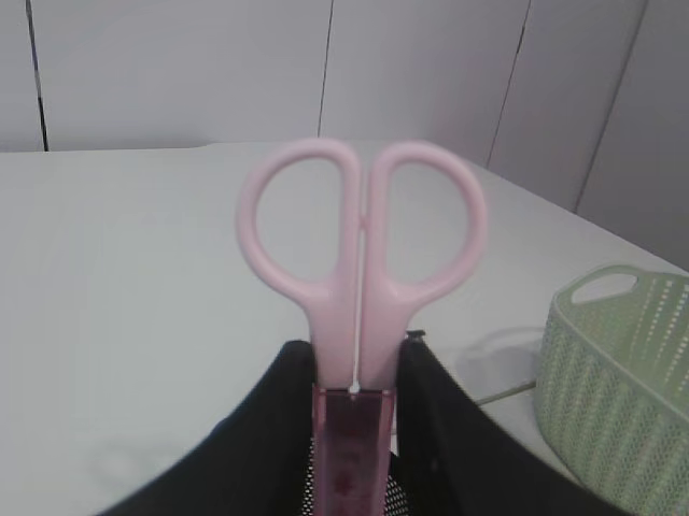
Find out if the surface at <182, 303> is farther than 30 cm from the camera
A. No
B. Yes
B
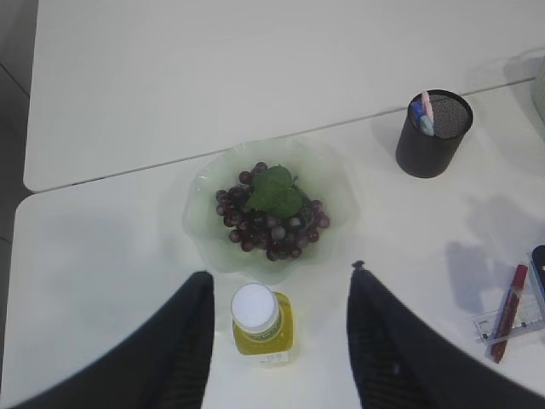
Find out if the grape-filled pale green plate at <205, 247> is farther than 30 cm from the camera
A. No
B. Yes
B
